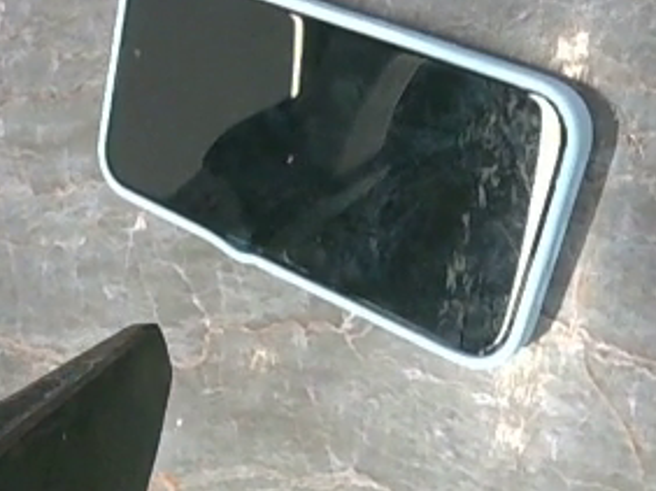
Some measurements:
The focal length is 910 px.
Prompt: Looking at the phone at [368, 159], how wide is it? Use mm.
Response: 76 mm

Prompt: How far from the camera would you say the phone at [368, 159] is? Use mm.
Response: 237 mm

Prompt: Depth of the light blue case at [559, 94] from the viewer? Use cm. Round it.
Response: 21 cm

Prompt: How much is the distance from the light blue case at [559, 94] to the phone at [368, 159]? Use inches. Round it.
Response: 2 in

